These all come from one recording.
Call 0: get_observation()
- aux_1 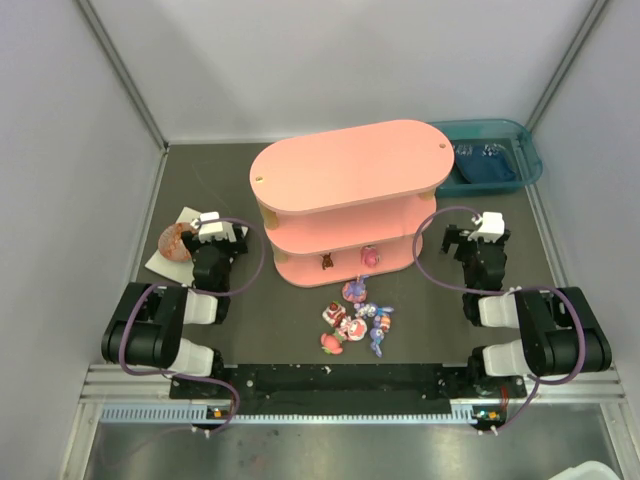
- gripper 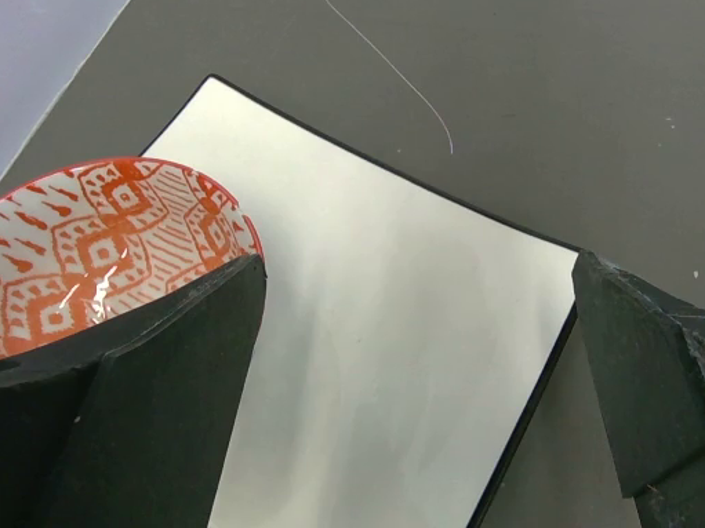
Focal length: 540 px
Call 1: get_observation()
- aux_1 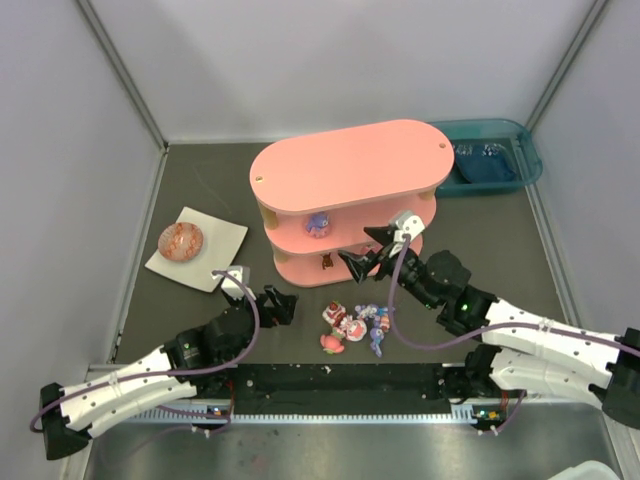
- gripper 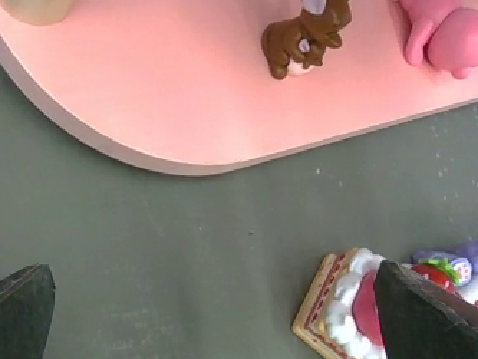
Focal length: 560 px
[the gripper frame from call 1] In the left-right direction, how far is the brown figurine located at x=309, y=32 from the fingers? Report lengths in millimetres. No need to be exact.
right 43

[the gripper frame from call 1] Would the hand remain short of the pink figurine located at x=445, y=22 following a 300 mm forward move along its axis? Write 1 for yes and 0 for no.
0

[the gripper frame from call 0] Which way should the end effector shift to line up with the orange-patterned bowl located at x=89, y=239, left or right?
left

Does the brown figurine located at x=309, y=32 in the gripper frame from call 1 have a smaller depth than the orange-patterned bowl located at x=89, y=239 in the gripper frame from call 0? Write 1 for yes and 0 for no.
0

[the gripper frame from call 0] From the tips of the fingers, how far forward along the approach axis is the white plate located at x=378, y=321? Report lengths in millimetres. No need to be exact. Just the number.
21

